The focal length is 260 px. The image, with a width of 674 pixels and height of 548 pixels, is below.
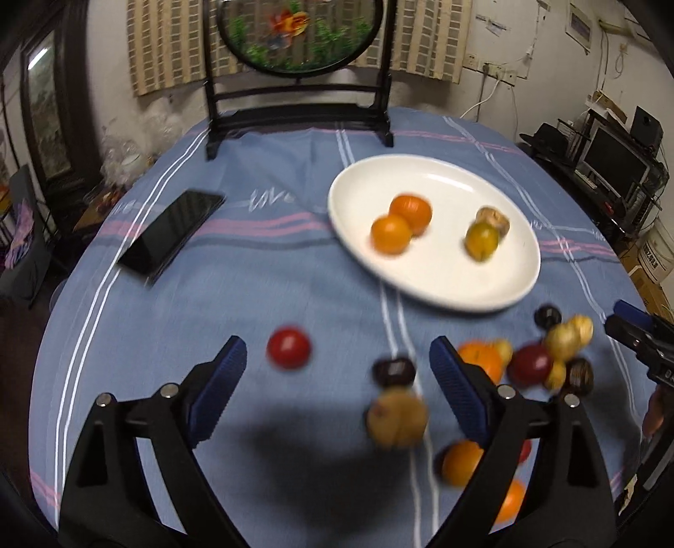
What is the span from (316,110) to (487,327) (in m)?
0.474

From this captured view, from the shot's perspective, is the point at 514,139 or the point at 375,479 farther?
the point at 514,139

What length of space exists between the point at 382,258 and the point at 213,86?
445mm

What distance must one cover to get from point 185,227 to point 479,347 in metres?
0.317

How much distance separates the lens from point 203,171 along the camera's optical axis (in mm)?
363

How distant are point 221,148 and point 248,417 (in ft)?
1.521

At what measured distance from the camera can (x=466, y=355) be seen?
0.519 ft

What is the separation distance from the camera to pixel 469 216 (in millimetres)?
304

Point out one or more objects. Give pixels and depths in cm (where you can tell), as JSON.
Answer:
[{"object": "dark framed round screen", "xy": [298, 46], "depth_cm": 33.9}, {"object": "green-yellow fruit", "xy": [481, 240], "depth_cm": 23.6}, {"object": "white oval plate", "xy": [442, 291]}, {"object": "black phone", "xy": [171, 234], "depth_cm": 25.6}]

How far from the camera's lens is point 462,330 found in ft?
0.673

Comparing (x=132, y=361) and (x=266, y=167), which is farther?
(x=266, y=167)

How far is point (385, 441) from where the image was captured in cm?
13.1

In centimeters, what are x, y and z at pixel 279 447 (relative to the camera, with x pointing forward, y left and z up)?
(14.0, 3.8, -12.0)

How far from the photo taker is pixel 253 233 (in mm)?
269

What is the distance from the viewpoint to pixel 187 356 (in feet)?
0.576

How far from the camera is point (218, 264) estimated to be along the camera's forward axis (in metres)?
0.239

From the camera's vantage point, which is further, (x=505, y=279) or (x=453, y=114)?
(x=453, y=114)

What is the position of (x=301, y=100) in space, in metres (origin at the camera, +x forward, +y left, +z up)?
(0.958, 0.152, 0.727)
